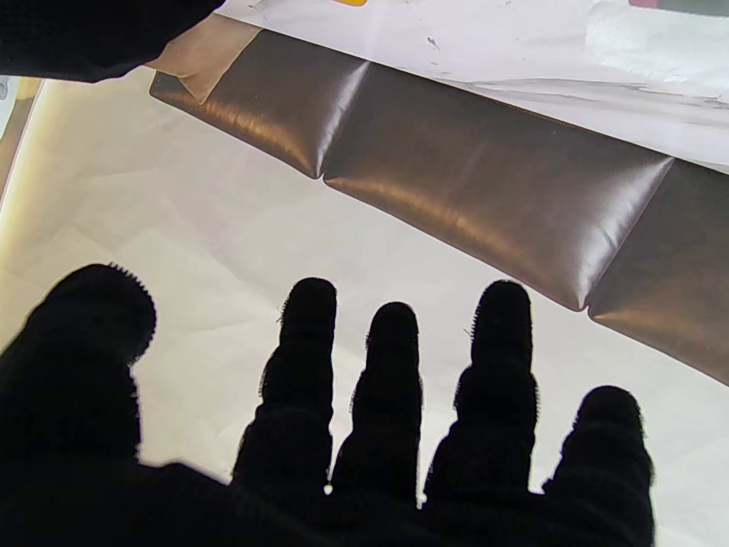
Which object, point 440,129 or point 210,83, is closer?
point 440,129

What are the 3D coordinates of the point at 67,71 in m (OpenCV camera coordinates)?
(-0.121, -0.082, 0.167)

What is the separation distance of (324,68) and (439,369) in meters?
0.460

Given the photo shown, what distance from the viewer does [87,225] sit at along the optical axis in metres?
0.769

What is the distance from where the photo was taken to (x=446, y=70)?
49.1 cm

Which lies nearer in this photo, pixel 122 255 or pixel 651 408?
pixel 651 408

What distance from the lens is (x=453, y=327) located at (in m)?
0.525

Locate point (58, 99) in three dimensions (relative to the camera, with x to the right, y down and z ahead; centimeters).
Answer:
(-61.2, -34.8, 82.3)

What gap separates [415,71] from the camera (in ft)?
1.792

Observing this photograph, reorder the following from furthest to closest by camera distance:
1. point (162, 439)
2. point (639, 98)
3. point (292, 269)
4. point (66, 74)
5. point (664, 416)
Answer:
point (162, 439) > point (292, 269) > point (664, 416) > point (639, 98) > point (66, 74)

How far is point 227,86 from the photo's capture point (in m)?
0.679

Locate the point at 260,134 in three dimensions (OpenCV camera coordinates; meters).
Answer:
(-0.163, -0.215, 0.646)

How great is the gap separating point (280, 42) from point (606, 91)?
1.597 feet

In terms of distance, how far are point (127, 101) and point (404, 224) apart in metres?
0.583

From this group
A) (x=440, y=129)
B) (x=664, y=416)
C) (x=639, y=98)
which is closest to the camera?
(x=639, y=98)

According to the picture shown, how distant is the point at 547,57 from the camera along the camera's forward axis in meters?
0.356

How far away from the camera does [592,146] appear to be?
47.8 centimetres

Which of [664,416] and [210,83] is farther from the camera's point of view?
[210,83]

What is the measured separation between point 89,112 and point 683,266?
98.0 centimetres

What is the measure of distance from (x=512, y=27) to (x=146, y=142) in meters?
0.644

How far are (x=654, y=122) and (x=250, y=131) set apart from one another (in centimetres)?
52.8

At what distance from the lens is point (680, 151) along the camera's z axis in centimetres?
42.5

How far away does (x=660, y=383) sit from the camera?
1.462 ft
